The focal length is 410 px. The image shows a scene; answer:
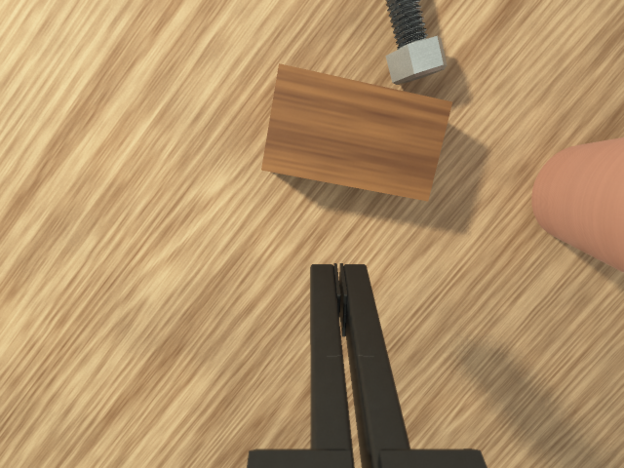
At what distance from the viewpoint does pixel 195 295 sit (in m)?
0.23

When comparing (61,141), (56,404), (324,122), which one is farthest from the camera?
(56,404)

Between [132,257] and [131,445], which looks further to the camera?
[131,445]

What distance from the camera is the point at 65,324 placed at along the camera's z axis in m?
0.23

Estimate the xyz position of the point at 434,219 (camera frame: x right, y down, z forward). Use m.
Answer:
(0.070, -0.008, 0.232)

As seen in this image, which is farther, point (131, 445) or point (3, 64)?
point (131, 445)

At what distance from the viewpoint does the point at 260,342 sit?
0.781 ft

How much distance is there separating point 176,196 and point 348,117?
0.10 m

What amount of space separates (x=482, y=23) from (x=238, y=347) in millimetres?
221

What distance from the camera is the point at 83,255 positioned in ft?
0.72

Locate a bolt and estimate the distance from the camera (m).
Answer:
(411,44), 0.188 m

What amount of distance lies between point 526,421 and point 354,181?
205 mm

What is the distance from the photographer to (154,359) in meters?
0.23

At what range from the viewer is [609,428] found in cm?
27.4

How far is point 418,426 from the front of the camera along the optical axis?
0.26 metres

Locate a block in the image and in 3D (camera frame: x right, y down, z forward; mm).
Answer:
[354,134], at (19, -45, 185)

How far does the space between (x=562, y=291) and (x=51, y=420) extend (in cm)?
31.3

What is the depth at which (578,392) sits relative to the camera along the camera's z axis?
265 mm

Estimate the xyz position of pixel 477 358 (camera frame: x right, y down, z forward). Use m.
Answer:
(0.103, 0.077, 0.253)
